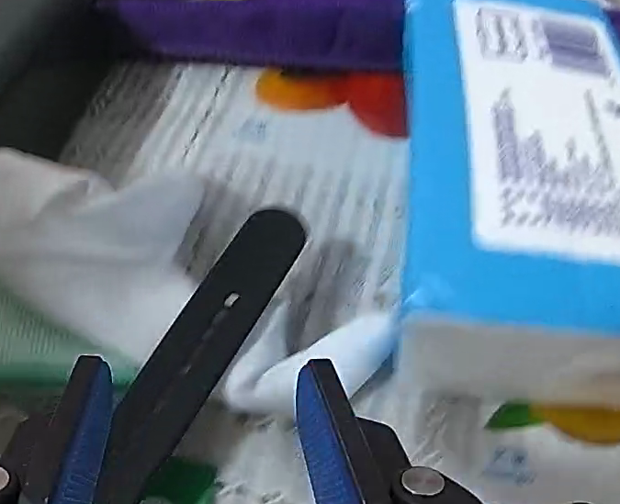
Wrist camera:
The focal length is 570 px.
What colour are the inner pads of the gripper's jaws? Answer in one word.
Blue
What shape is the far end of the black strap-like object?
The far end of the black strap-like object is rounded.
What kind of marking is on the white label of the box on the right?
The label has dark purplish printing, with blurry lines of text and blocky marks.
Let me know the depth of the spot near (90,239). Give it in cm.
Approximately 15.1 cm
